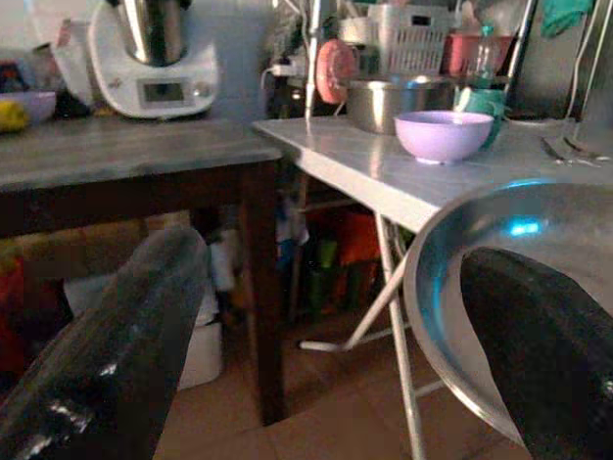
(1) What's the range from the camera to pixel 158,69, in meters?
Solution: Roughly 0.915 m from the viewpoint.
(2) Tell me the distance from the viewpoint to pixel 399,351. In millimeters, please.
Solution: 880 mm.
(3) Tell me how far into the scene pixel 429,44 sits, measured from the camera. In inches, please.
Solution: Roughly 42.0 in from the viewpoint.
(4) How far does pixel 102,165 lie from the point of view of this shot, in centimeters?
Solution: Depth: 59.5 cm.
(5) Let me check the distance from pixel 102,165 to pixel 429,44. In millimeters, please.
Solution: Looks like 886 mm.
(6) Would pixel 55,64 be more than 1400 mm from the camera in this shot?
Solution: No.
